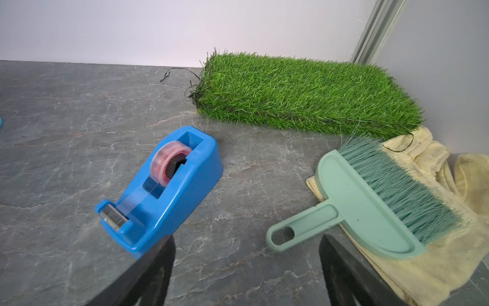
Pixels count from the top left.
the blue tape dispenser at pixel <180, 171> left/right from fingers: Left by 6.1 centimetres
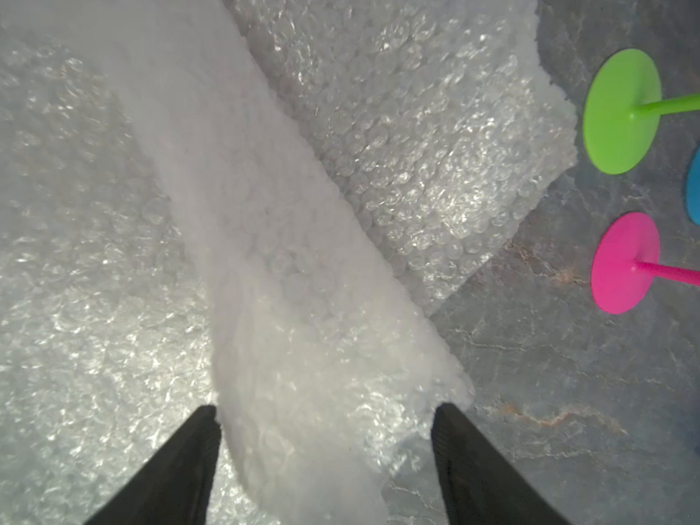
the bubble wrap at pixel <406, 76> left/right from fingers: Right by 4.2 centimetres
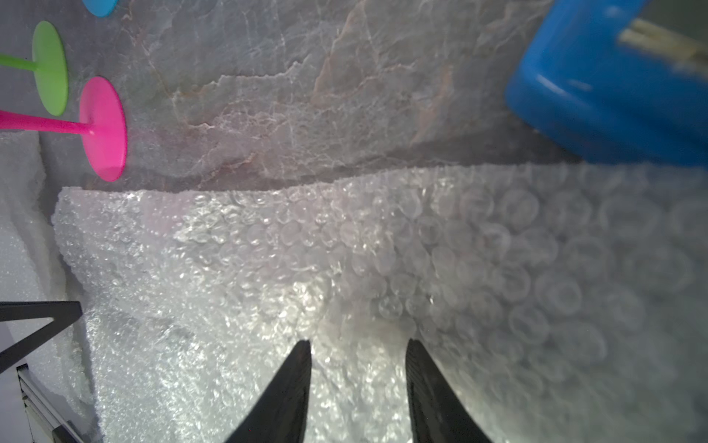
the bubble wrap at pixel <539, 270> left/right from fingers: Right by 5.9 centimetres
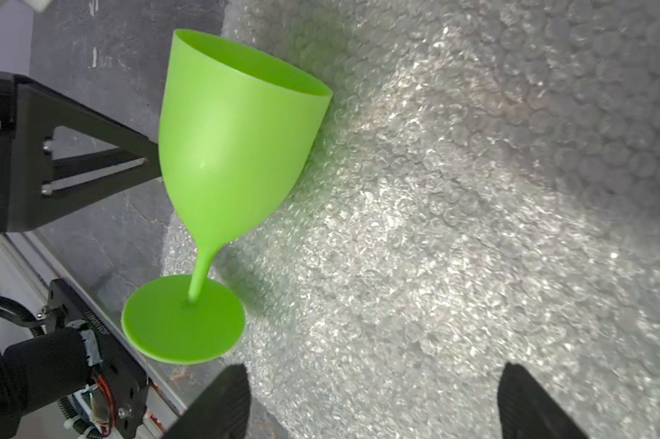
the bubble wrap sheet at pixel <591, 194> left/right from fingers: Right by 9.6 centimetres
